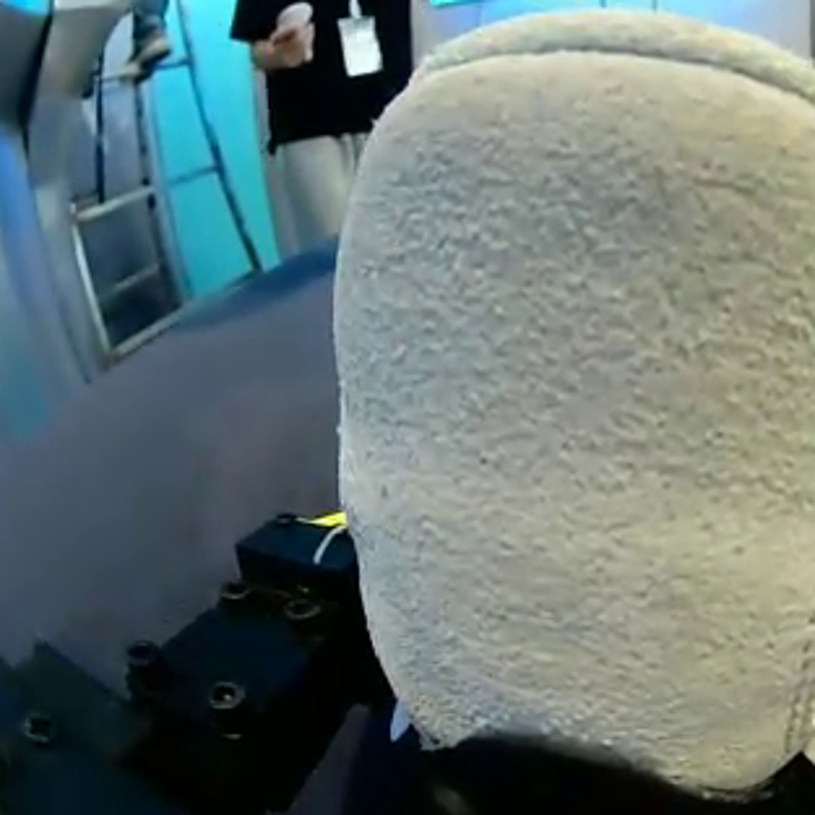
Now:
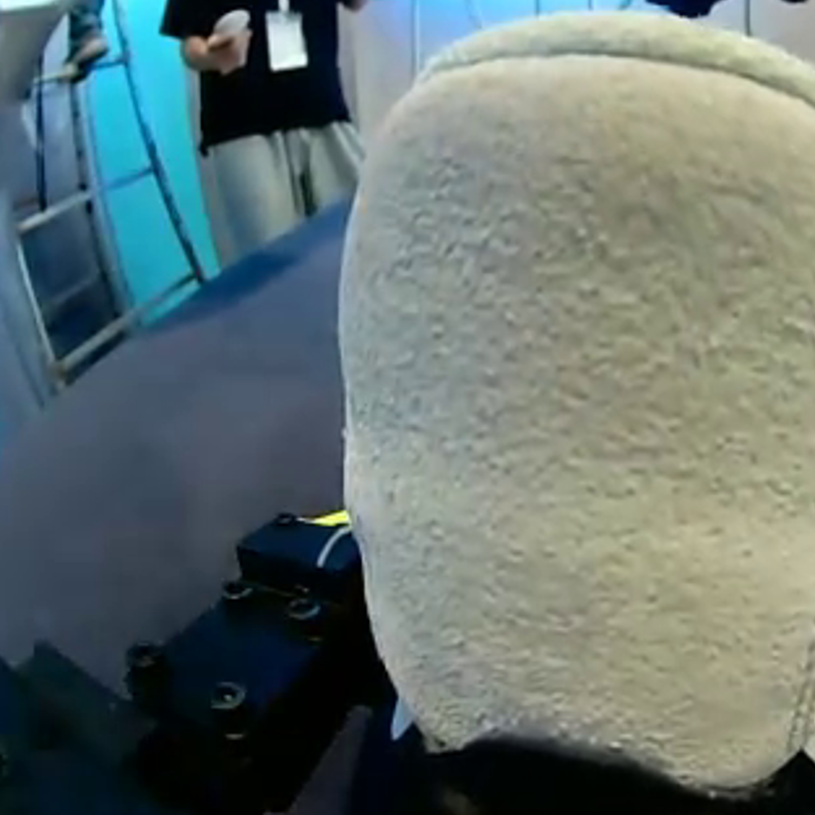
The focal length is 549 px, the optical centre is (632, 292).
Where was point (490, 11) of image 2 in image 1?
hidden
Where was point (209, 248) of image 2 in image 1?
[271, 245]
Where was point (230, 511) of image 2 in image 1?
[249, 492]
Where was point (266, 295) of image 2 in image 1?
[313, 291]
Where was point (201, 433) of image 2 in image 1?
[233, 418]
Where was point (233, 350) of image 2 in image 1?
[274, 341]
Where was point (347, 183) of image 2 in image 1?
hidden
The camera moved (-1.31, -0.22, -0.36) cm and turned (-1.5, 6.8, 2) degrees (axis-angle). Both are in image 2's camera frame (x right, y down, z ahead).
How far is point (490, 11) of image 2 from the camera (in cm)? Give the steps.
In image 1: hidden, so can't triangulate
Depth by eye ≈ 163.6 cm
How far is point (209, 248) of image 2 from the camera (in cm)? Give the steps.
In image 1: (271, 245)
Lens distortion: too large to triangulate
Depth by eye ≈ 186.0 cm
